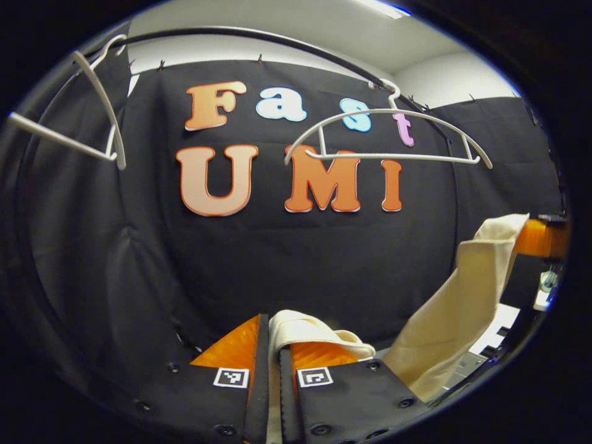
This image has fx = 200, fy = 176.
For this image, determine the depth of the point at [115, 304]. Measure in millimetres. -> About 393 mm from the camera.
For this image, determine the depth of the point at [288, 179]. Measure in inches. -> Around 29.1 in.
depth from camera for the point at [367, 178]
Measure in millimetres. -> Roughly 772 mm from the viewpoint.
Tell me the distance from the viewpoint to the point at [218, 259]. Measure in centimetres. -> Around 70.6 cm.
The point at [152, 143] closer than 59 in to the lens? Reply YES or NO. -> YES
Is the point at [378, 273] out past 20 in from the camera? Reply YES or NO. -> YES
